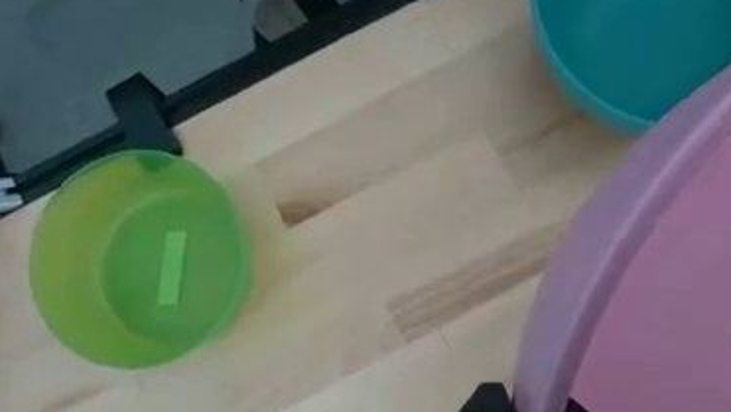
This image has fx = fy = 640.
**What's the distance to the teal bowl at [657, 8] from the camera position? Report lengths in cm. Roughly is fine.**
37 cm

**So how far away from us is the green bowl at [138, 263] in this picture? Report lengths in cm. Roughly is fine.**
38 cm

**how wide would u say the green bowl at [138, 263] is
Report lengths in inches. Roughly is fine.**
5 in

